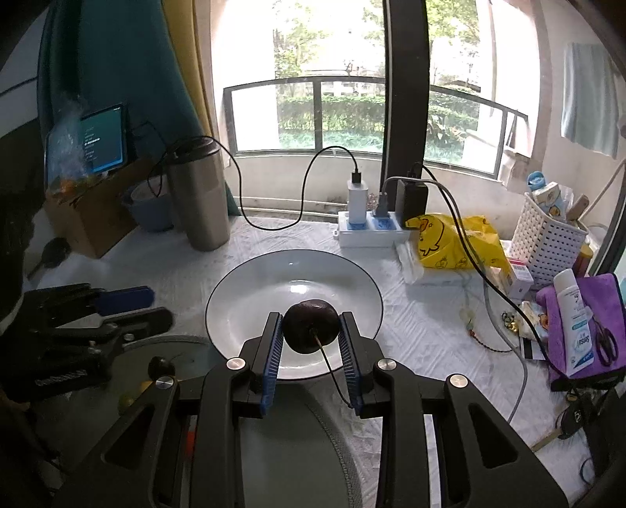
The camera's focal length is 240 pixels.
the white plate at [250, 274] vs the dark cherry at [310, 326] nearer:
the dark cherry
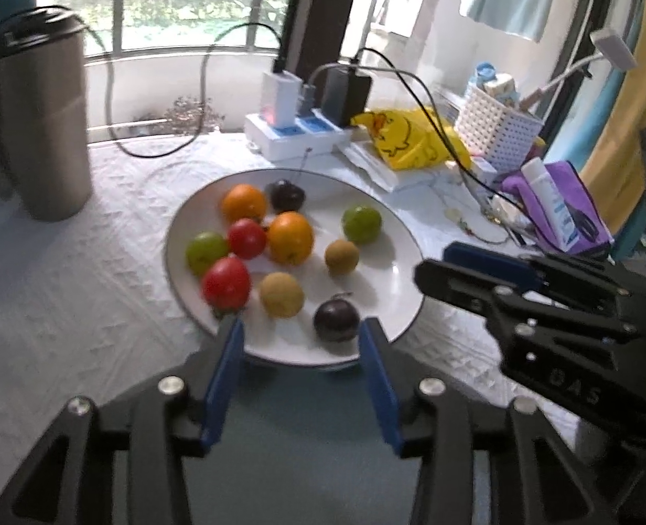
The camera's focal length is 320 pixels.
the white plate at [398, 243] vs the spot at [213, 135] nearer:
the white plate at [398, 243]
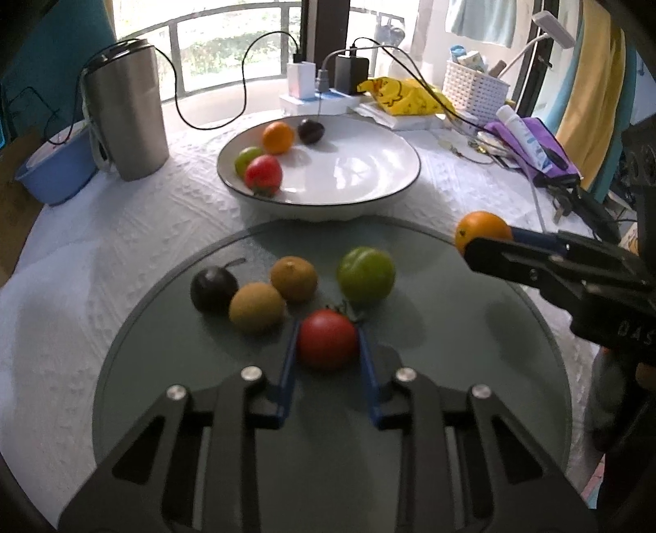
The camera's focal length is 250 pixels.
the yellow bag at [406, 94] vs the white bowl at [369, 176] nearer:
the white bowl
